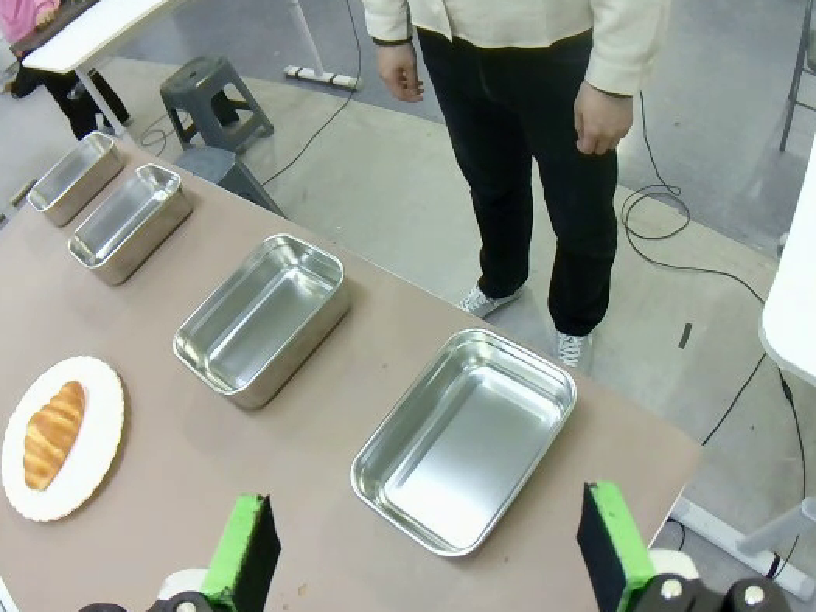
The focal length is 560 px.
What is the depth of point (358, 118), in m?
2.32
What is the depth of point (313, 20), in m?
2.92
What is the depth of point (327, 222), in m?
2.03
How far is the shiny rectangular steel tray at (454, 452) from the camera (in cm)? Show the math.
True size ~ 19.0 cm
Opposite edges: (399, 526), (528, 351)
Apparent size = sqrt((528 - 399)**2 + (526 - 351)**2) = 217 px
Depth = focal length * true size / apparent size = 560 * 19.0 / 217 = 49.0 cm
